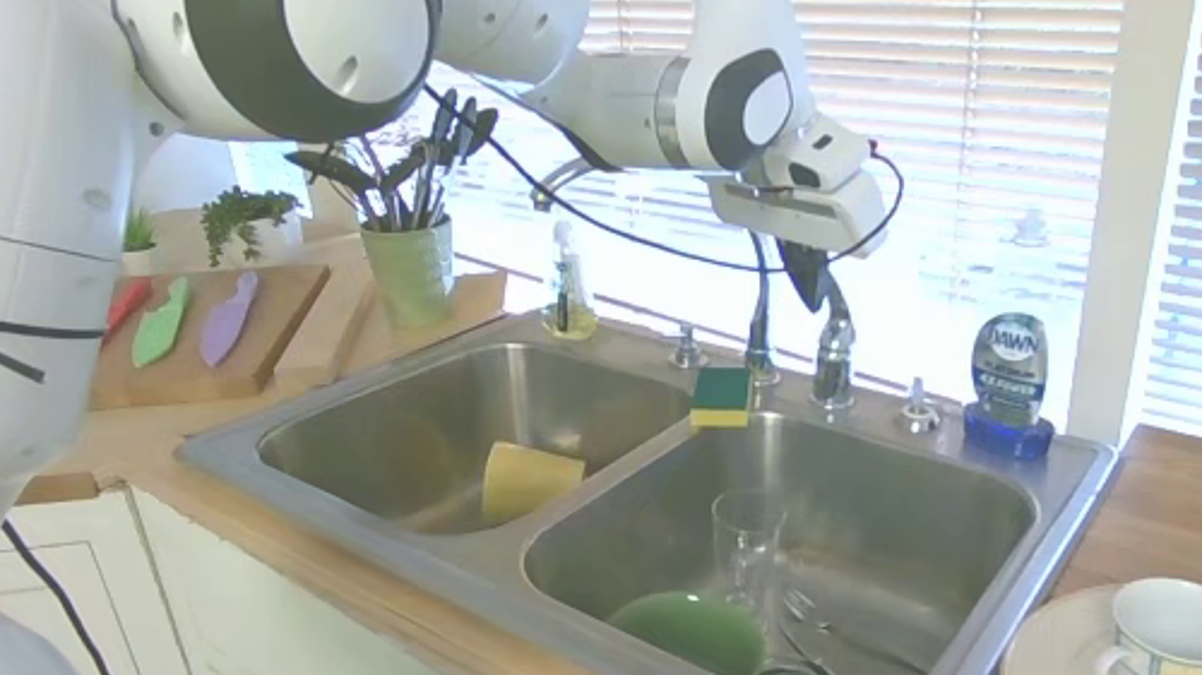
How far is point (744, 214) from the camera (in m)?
0.94
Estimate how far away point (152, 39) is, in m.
0.38
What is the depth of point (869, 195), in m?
0.83
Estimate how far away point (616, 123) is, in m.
0.76
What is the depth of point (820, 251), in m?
0.92
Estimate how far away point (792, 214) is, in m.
0.89
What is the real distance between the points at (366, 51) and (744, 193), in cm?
56.8
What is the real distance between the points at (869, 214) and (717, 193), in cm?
18.4
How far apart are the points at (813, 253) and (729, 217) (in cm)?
10.4
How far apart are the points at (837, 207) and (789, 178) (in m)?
0.05
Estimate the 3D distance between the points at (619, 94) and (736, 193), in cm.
20.6
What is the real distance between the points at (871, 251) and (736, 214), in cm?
16.6
